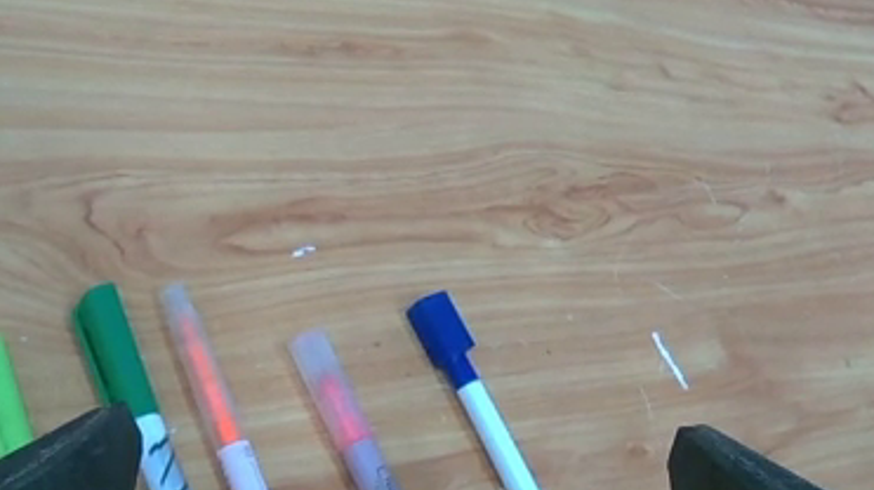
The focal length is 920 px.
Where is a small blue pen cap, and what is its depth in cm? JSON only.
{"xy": [434, 319], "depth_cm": 31.5}
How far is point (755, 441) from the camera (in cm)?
37.2
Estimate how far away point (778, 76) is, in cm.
50.3
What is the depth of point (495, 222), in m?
0.362
